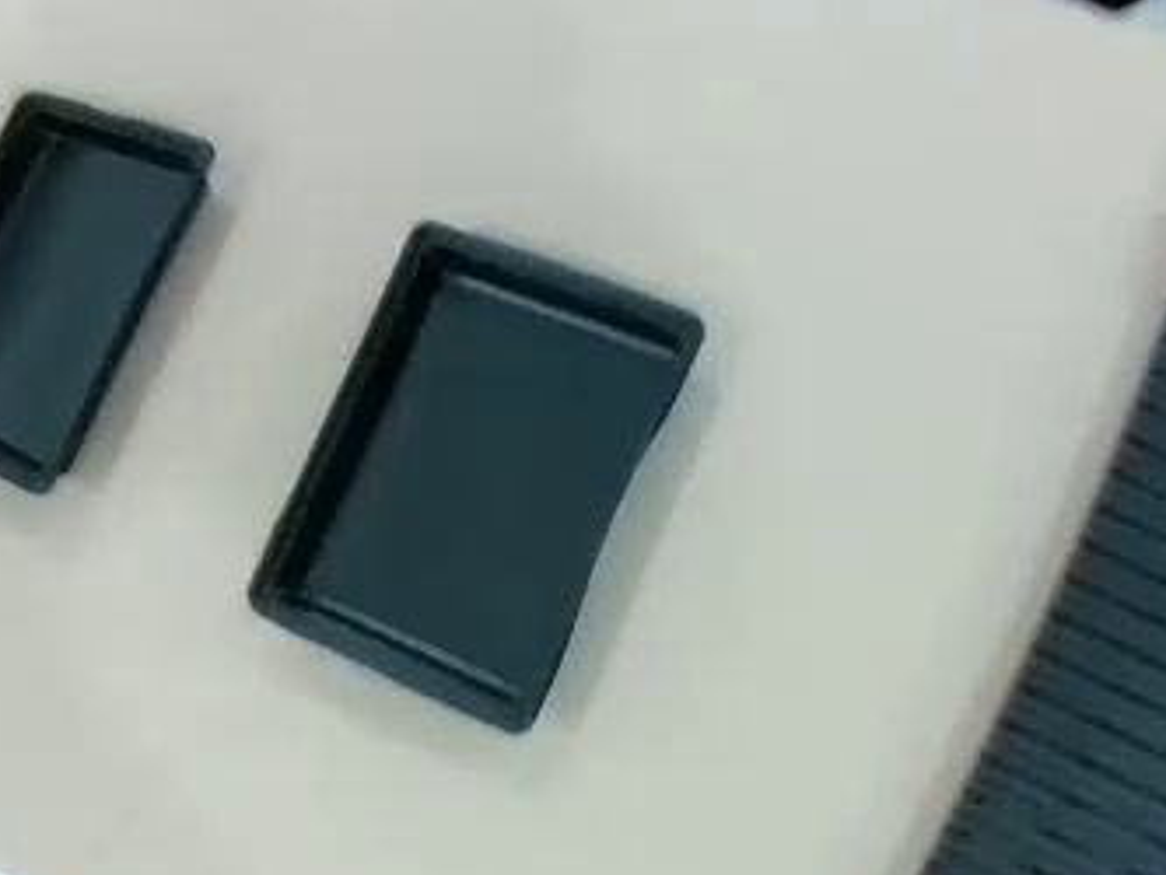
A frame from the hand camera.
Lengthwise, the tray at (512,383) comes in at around 186 millimeters.
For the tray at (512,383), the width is 129 millimeters.
